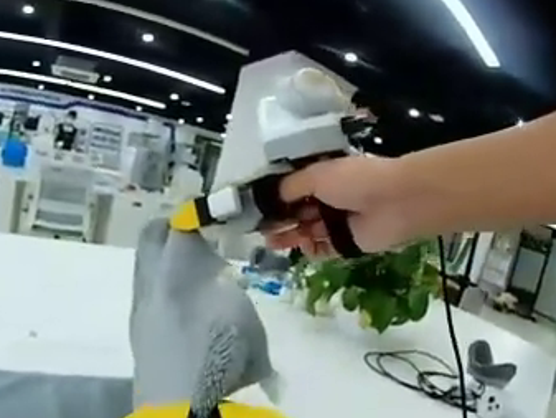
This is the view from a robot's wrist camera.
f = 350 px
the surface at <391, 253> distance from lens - 79.5 centimetres.
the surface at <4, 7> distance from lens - 293.1 centimetres.
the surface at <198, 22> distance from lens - 355.4 centimetres.
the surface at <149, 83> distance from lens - 549.9 centimetres.
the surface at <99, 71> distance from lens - 516.3 centimetres.
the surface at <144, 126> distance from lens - 564.2 centimetres.
